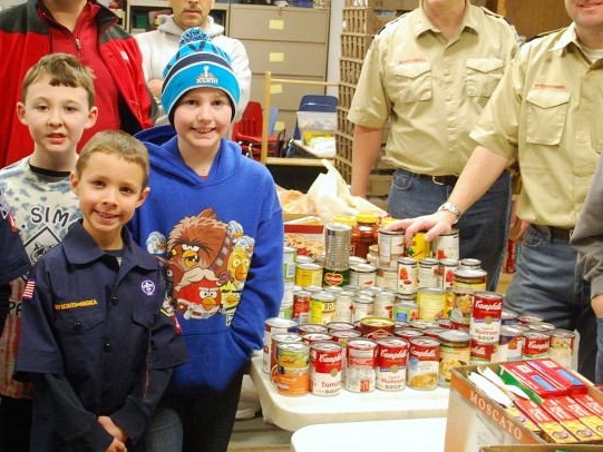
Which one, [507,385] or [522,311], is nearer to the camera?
[507,385]

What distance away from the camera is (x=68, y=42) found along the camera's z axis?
2632 mm

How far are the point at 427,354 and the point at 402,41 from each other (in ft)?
6.18

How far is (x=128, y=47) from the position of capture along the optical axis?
2.74 metres

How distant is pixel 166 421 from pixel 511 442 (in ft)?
3.23

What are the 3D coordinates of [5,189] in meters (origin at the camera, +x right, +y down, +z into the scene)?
(-0.72, -0.09, 2.18)

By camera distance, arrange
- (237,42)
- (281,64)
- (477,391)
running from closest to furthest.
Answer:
(477,391) < (237,42) < (281,64)

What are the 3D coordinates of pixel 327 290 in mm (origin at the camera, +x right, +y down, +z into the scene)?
(61, 153, 2133)

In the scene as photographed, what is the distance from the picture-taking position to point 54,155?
2.20 m

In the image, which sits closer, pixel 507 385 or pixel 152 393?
pixel 507 385

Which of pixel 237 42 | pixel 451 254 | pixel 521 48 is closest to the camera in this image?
pixel 451 254

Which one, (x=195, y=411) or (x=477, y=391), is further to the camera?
(x=195, y=411)

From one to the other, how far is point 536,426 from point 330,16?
9.42 meters

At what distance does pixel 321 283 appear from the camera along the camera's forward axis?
226cm

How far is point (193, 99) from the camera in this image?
6.88 feet

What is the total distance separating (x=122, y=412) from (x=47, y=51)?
1.19 m

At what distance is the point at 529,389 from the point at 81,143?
5.36 ft

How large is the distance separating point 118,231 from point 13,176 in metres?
0.41

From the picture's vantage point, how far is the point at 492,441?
1.37 meters

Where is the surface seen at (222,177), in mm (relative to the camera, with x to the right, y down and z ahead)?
(-188, -115, 2113)

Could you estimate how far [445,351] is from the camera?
1.91m

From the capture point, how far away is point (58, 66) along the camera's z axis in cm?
222

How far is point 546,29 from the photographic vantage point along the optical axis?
6.31 m
